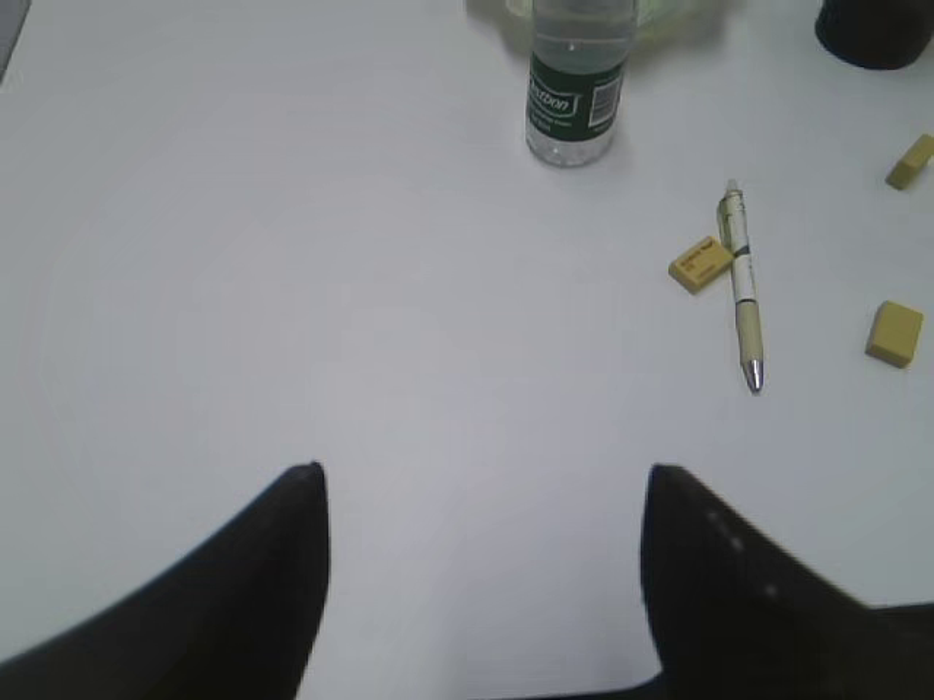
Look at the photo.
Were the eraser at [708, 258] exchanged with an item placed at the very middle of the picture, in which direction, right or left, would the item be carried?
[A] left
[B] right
B
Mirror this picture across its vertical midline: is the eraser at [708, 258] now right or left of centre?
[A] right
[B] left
B
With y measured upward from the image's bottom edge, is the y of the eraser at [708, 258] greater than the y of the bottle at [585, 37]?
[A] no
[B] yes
A
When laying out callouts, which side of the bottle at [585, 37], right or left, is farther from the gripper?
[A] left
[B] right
B
